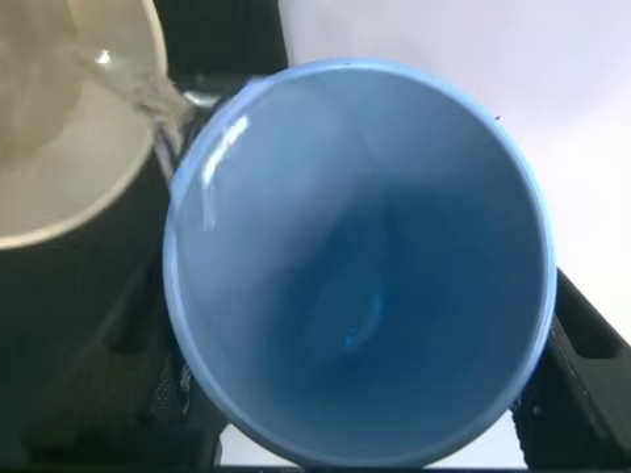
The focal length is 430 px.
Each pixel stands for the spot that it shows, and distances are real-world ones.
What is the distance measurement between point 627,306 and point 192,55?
0.422m

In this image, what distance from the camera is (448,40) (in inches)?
13.02

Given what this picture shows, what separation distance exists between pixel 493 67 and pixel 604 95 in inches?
3.77

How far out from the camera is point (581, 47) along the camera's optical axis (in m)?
0.333

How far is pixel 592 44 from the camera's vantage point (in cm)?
33.3

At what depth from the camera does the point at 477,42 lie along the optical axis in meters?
0.331

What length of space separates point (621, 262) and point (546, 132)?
146 mm

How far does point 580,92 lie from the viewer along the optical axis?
0.343m

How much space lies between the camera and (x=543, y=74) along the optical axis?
338mm

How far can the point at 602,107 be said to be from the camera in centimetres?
34.7

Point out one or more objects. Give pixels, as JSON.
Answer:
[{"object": "blue cup", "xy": [354, 263]}, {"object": "cream cup", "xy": [1, 132]}]

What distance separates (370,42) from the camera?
0.331 meters

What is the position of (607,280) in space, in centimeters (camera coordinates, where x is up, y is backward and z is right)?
(-4.0, -38.6, 26.6)

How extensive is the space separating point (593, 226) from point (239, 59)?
0.325 metres

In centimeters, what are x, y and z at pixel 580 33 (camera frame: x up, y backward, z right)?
(15.7, -33.0, 20.5)
